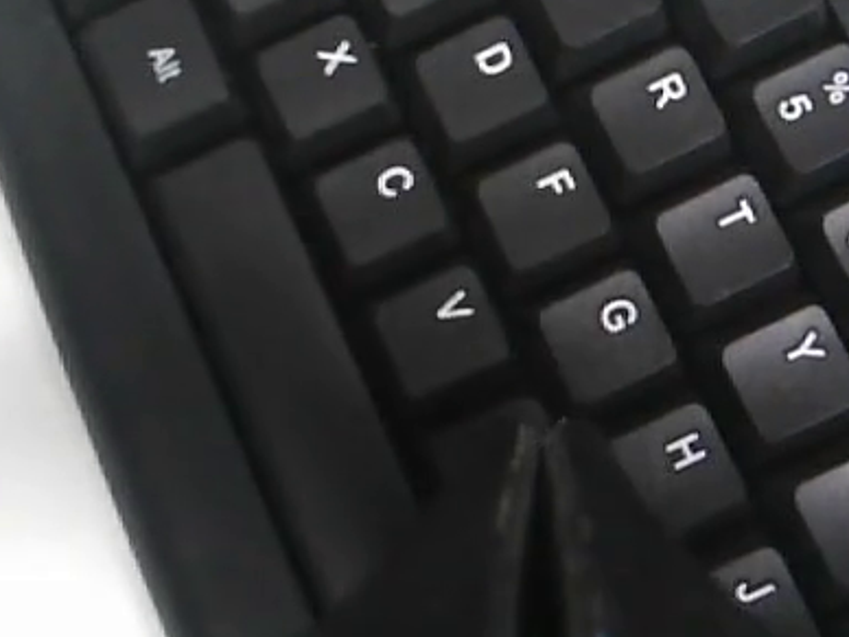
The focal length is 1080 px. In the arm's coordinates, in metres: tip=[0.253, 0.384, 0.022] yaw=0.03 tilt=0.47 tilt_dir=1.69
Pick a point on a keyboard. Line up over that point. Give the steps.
Keyboard: pixel (432, 112)
Spot straight below the gripper: (540, 538)
Error right in the image ≈ -0.015 m
Error up in the image ≈ 0.054 m
Image right, in the arm's axes = (cos(yaw), sin(yaw)) = (cos(0.03), sin(0.03)) = (1.000, 0.030)
Image up, in the arm's axes = (-sin(yaw), cos(yaw)) = (-0.030, 1.000)
Move = error right * image right + error up * image up = -0.015 * (1.000, 0.030) + 0.054 * (-0.030, 1.000) = (-0.017, 0.054) m
Target = tip + move = (0.253, 0.384) + (-0.017, 0.054) = (0.236, 0.438) m
Length of the move = sqrt((-0.017)^2 + 0.054^2) = 0.057 m
Lined up to begin with (within 0.02 m)? 0.057 >= 0.02, so no
